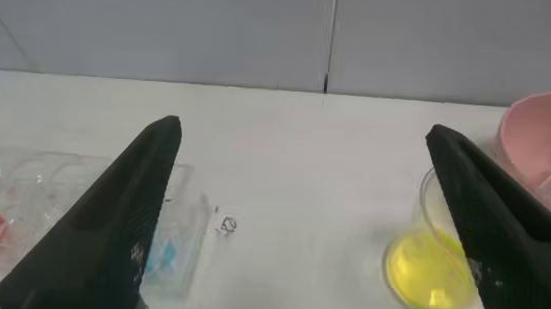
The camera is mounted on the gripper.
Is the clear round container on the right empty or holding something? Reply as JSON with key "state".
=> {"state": "holding something"}
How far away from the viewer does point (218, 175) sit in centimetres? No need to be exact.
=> 35cm
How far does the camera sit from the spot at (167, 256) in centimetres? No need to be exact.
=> 27cm
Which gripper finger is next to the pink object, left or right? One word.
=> Right
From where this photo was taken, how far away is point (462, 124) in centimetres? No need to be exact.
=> 38cm
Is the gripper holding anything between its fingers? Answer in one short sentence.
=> No, there is nothing held between the fingers.
